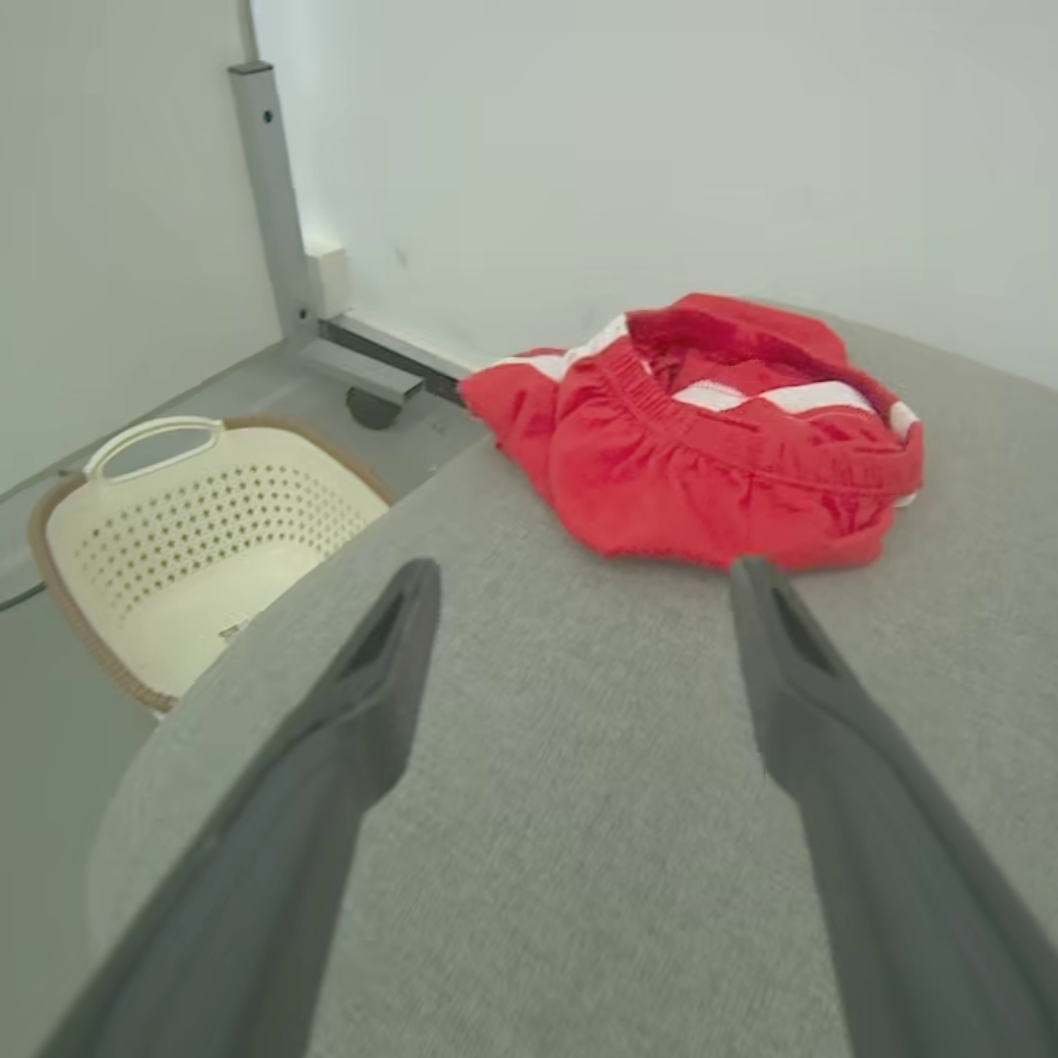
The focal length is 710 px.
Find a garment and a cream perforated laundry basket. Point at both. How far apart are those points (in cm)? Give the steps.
Garment: pixel (704, 438), depth ~ 30.1 cm
Cream perforated laundry basket: pixel (175, 541), depth ~ 68.0 cm
Difference in the image plane ~ 44.3 cm
Depth difference = 68.0 - 30.1 = 37.9 cm
Total distance = sqrt(difference in the image plane**2 + depth difference**2) = sqrt(44.3**2 + 37.9**2) = 58.3 cm
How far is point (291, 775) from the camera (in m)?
0.072
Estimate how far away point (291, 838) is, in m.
0.066
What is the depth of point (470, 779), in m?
0.233
